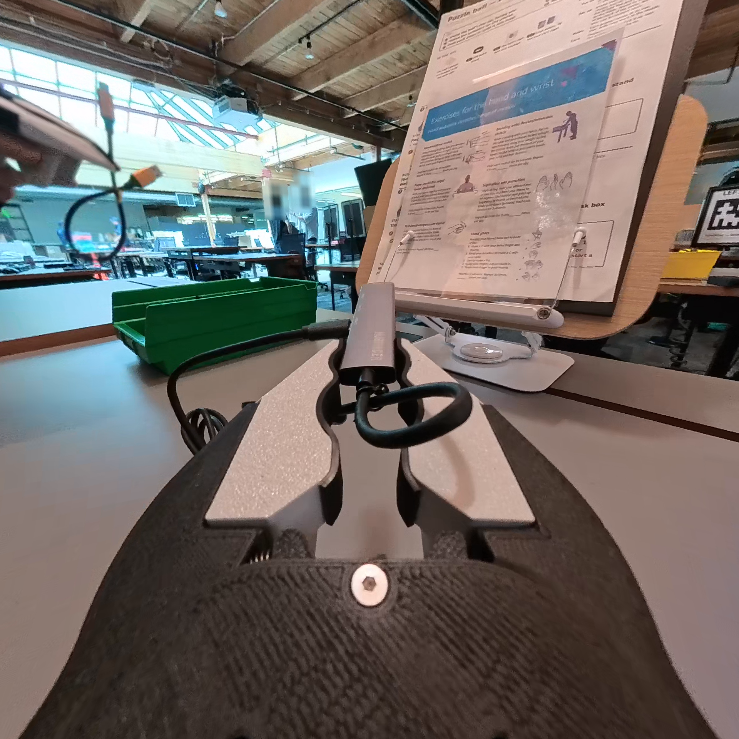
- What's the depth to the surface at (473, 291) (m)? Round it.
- About 0.35 m.
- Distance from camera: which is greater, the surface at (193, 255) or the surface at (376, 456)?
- The surface at (193, 255).
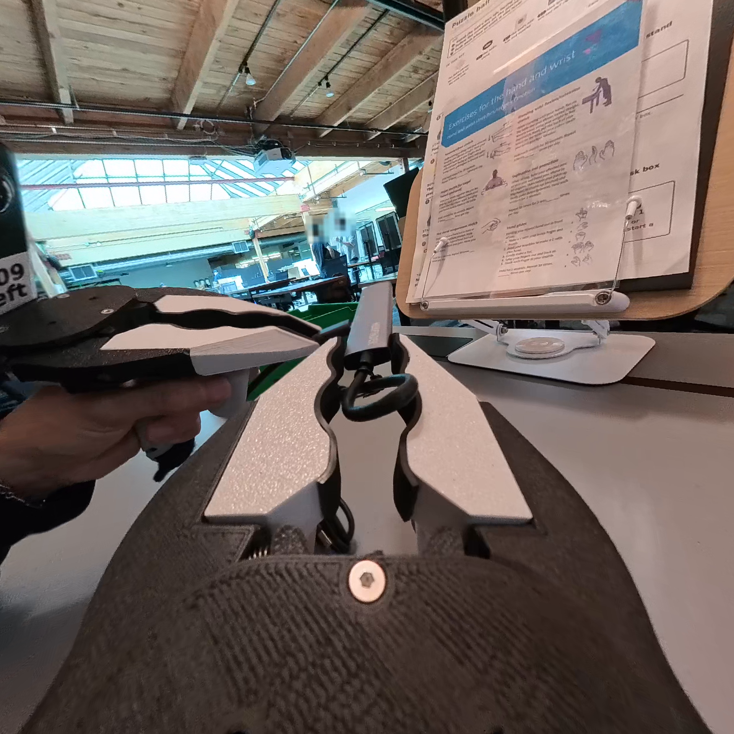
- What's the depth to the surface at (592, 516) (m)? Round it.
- About 0.06 m.
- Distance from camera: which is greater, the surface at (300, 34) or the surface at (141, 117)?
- The surface at (141, 117).
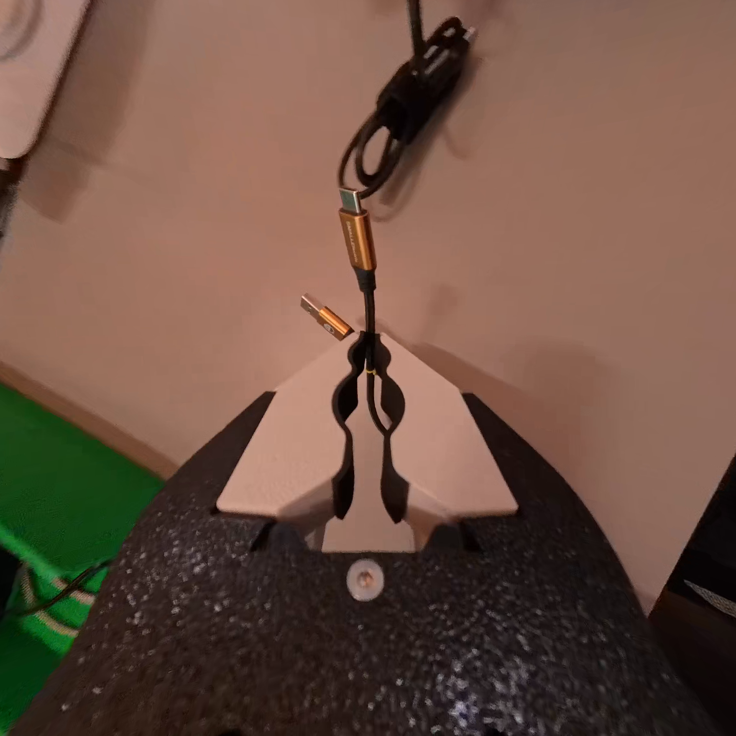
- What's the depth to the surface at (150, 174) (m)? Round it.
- About 0.25 m.
